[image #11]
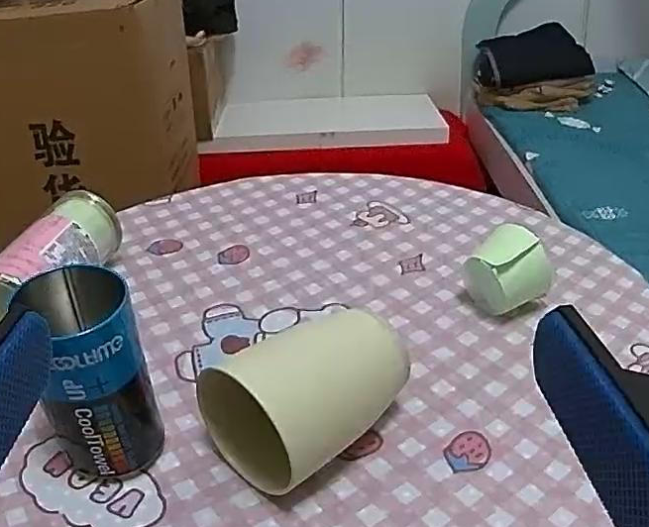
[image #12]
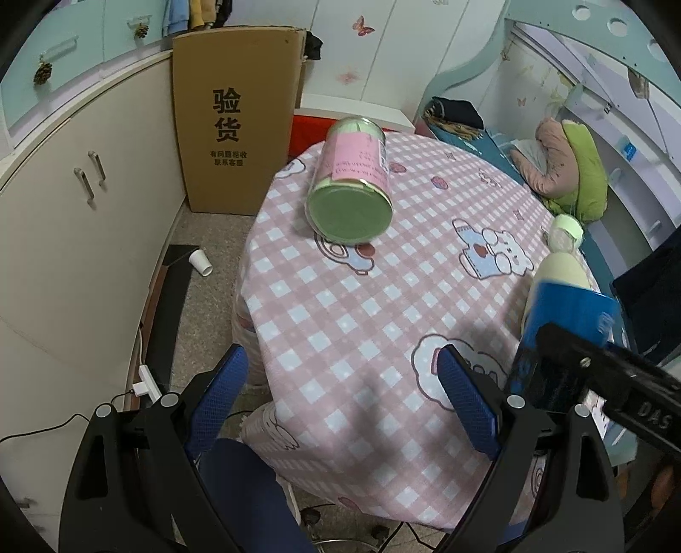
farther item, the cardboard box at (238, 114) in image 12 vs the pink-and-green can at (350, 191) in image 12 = the cardboard box
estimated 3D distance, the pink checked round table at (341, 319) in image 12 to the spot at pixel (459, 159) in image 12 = 15.2 inches
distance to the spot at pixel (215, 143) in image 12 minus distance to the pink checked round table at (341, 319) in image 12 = 25.8 inches
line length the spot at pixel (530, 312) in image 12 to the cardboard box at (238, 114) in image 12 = 39.1 inches
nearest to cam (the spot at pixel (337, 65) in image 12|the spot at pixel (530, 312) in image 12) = the spot at pixel (530, 312) in image 12
